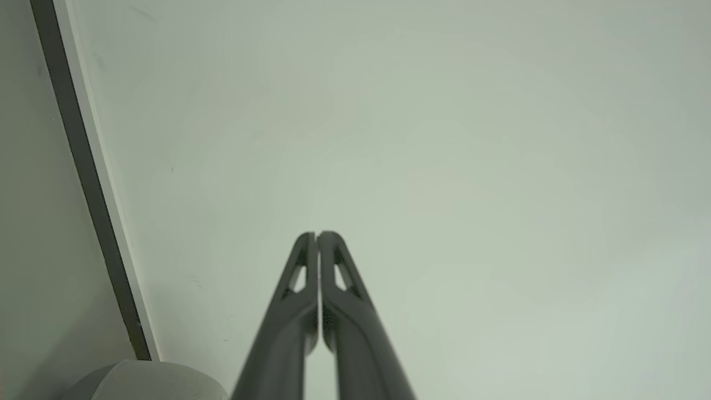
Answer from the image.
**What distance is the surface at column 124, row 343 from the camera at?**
83.7 centimeters

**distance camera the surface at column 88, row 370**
69.7 centimeters

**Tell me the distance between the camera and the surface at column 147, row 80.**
62.3 centimeters

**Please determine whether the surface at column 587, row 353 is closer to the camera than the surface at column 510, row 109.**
no

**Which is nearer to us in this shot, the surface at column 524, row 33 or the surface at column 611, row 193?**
the surface at column 524, row 33

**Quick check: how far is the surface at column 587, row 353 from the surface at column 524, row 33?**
79.6 centimeters

